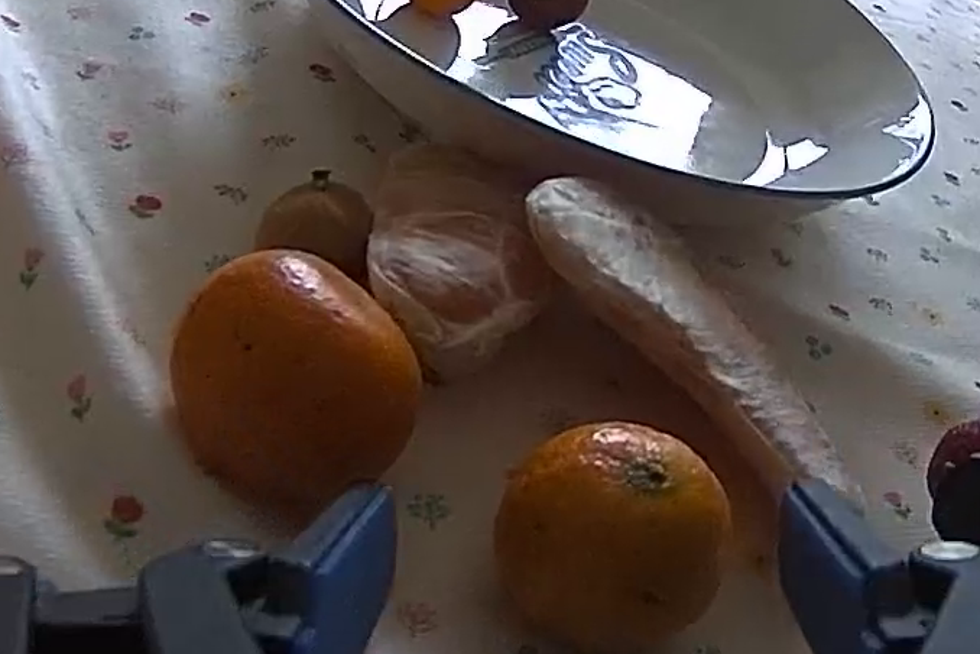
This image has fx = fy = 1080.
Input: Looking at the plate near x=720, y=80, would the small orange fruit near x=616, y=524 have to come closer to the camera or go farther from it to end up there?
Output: farther
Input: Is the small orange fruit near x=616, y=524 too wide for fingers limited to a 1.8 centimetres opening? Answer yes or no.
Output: yes
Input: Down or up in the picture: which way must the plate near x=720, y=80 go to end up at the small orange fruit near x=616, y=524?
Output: down
